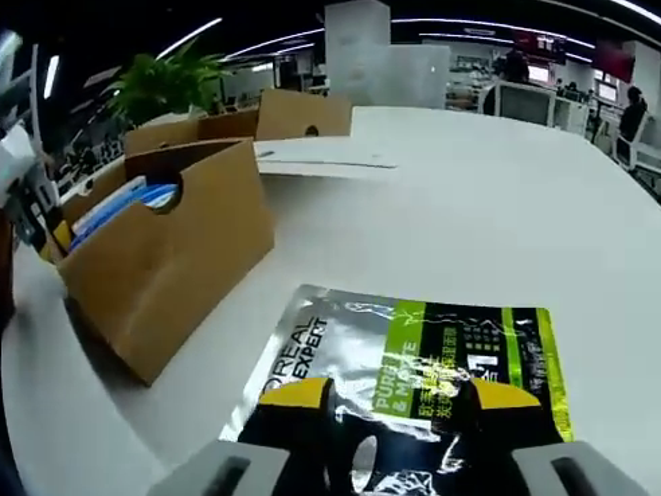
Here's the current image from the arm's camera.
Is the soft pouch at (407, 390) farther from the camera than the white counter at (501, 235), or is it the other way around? The white counter.
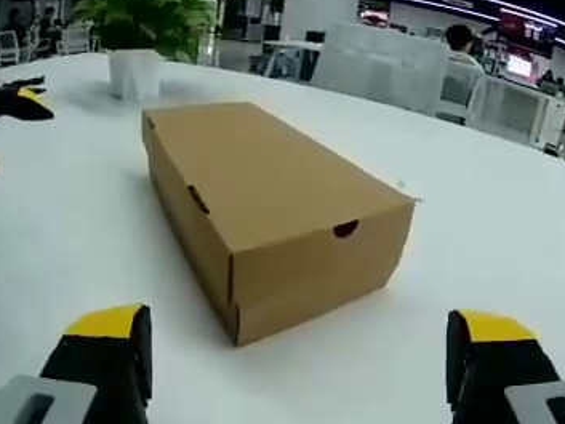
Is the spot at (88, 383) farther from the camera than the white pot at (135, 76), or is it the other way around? The white pot at (135, 76).
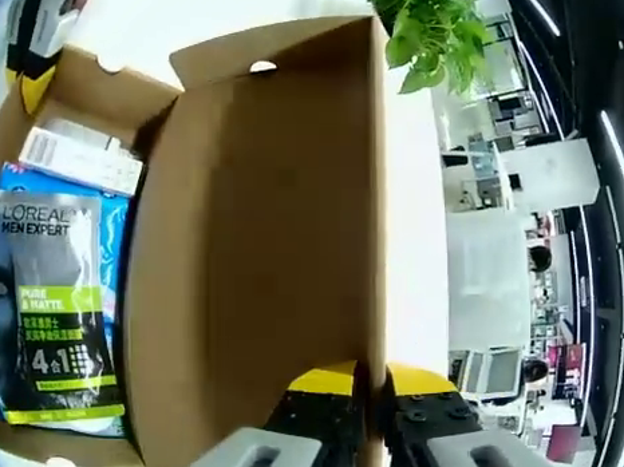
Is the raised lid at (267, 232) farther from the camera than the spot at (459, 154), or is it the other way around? The spot at (459, 154).
